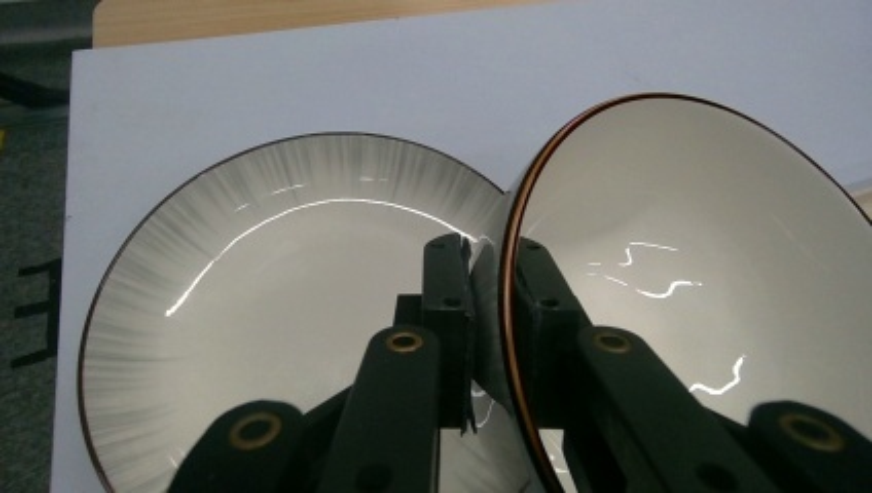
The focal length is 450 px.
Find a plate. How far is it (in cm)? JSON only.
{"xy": [268, 261], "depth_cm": 20.4}
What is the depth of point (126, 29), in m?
0.309
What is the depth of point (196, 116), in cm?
25.1
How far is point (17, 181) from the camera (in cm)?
95.1
